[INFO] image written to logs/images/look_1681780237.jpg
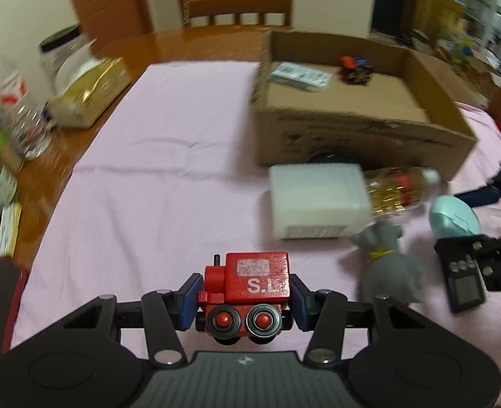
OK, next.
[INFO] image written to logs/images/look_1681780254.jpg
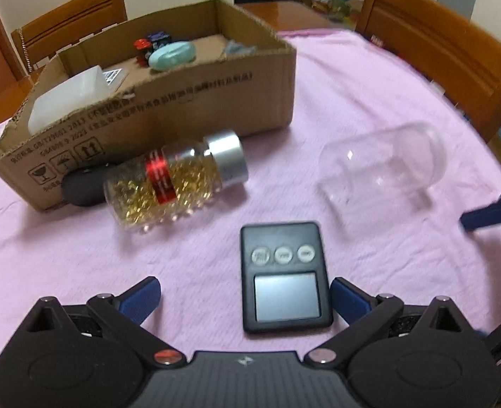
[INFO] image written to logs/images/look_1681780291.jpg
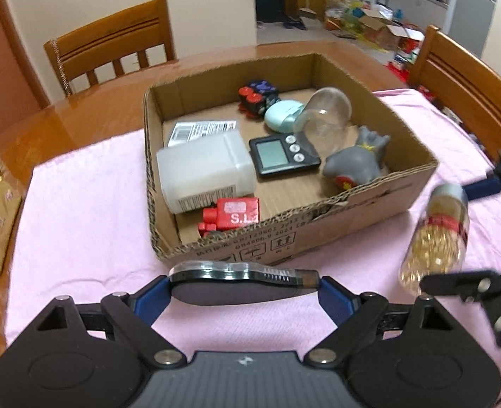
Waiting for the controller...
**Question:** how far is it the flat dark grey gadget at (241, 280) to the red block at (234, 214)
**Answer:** 4.0 inches

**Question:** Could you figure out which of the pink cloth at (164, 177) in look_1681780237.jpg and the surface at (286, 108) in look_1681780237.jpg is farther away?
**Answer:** the pink cloth at (164, 177) in look_1681780237.jpg

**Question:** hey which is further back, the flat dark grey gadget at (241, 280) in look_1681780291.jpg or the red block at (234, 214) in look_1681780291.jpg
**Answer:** the red block

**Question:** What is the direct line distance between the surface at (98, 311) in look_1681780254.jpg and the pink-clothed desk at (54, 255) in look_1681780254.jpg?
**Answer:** 5.5 inches

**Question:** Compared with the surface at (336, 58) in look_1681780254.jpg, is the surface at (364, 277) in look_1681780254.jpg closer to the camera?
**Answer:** yes

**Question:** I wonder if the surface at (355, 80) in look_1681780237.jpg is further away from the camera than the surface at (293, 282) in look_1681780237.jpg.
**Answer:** yes

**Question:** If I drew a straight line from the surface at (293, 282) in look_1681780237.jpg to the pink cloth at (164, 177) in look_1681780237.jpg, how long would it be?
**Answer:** 8.1 inches

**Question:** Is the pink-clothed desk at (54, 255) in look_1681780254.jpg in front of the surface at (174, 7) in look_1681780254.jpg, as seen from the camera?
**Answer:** yes

